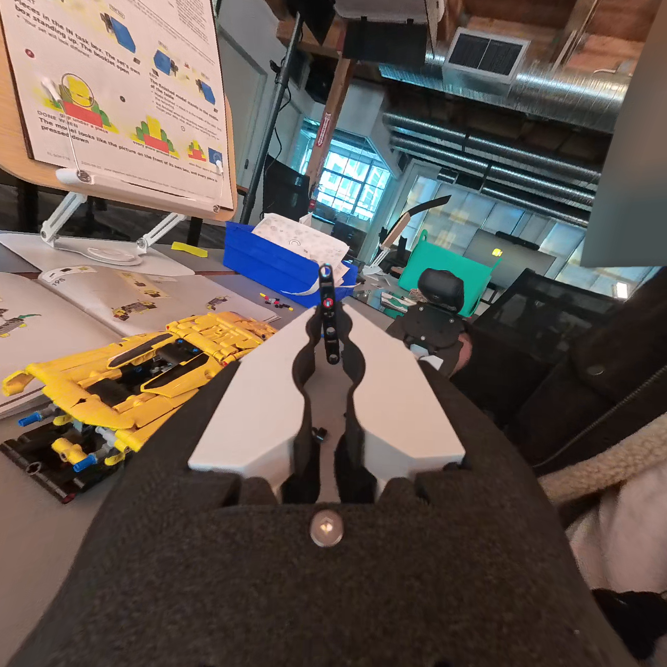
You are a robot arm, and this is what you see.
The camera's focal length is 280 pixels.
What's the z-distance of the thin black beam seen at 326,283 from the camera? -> Its depth is about 14 cm.
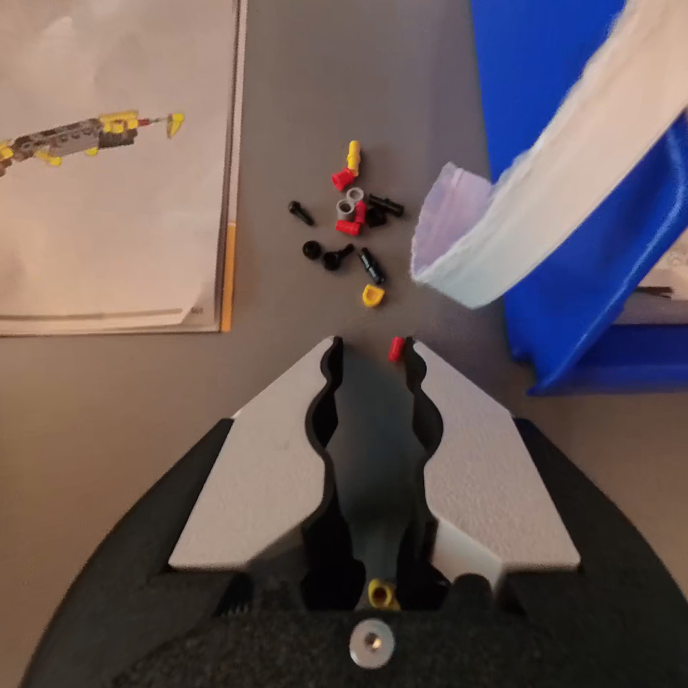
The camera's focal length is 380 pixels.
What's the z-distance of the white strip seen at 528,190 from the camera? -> Its depth is about 7 cm.
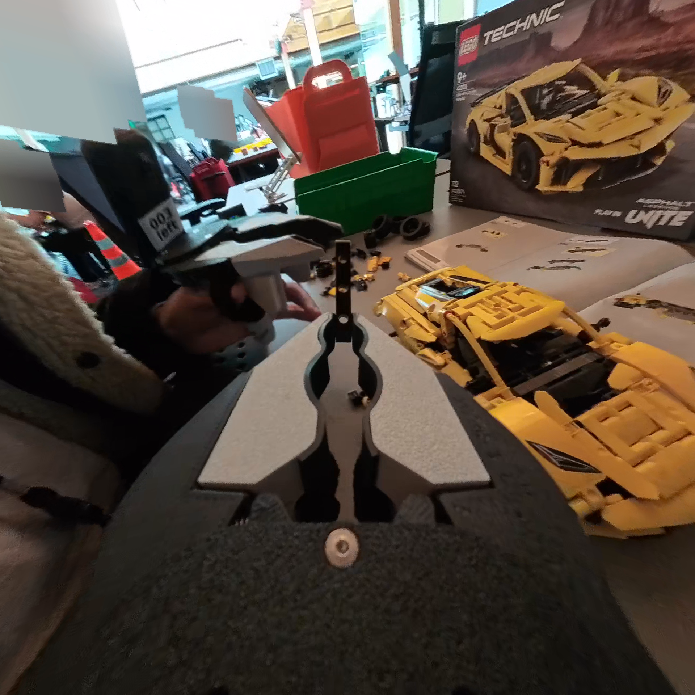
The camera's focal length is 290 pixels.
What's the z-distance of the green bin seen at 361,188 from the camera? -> Its depth is about 56 cm.
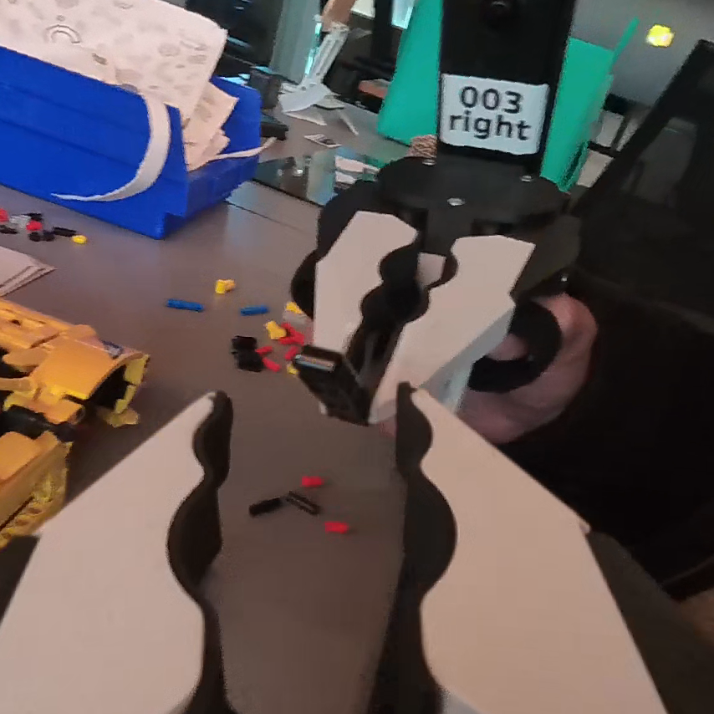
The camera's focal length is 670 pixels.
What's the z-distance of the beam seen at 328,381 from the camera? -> Its depth is about 15 cm.
